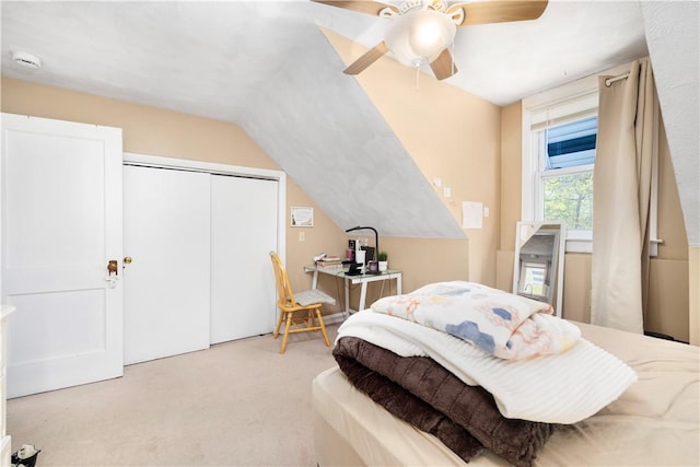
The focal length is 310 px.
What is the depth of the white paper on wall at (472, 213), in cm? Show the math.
Edges: (472, 201), (472, 229)
Physical size ≈ 25.9 cm
Size in the image = 229 - 201 = 28 px
Distance = focal length · physical size / size in the image = 310 · 25.9 / 28 = 286.8 cm
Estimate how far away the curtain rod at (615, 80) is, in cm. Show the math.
Edges: (605, 84), (629, 73)
Physical size ≈ 19.1 cm
Size in the image = √((629 - 605)² + (84 - 73)²) = 26 px
Distance = focal length · physical size / size in the image = 310 · 19.1 / 26 = 227.7 cm
